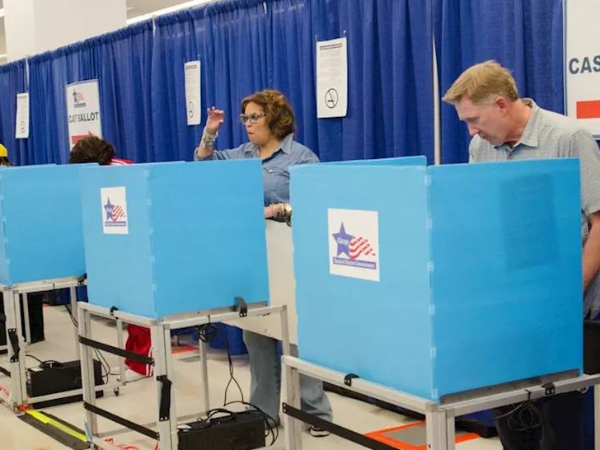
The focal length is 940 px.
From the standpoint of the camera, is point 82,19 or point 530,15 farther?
point 82,19

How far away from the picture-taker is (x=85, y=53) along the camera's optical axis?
7.07m

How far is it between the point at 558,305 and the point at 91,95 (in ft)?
17.7

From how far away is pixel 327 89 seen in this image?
4.49 metres

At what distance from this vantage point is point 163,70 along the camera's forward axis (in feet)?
19.8

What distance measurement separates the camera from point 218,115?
4030 mm

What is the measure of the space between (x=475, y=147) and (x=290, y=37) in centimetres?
215

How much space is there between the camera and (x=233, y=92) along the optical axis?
5309 millimetres

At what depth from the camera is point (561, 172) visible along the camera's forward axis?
2.15 metres

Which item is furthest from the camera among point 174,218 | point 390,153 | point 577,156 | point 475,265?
point 390,153

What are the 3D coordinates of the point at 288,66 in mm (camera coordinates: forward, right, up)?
(4791, -61, 813)

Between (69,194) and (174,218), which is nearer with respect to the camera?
(174,218)

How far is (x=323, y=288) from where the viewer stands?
7.43 ft

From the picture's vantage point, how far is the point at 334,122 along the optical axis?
4.50m

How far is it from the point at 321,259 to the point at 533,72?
1.61m

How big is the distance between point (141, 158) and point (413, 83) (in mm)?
2850

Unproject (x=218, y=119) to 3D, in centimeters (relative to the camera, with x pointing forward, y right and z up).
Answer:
(403, -35, 46)

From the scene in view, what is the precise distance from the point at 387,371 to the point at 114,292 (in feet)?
5.50

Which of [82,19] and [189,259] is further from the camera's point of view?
[82,19]

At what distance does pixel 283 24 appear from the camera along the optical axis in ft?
15.8

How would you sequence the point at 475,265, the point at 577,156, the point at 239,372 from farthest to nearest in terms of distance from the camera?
the point at 239,372, the point at 577,156, the point at 475,265

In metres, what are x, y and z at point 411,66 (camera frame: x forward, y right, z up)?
(4.07, 0.49, 0.69)

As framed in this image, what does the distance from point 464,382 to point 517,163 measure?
1.62 ft
